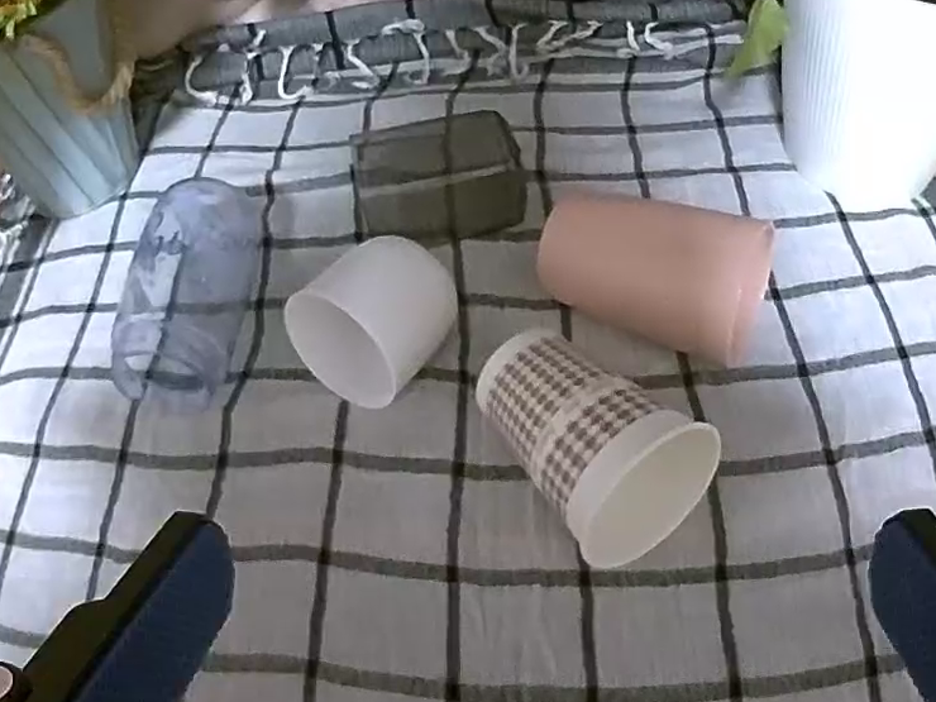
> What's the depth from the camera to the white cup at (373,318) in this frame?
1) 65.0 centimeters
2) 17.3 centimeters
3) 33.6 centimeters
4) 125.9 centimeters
3
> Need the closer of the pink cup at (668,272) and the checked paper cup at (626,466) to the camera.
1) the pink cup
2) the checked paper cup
2
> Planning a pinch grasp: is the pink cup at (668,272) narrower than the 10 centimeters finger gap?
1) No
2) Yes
2
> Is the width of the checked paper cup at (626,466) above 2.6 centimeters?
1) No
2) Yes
2
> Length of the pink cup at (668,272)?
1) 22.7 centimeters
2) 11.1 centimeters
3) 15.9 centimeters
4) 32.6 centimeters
2
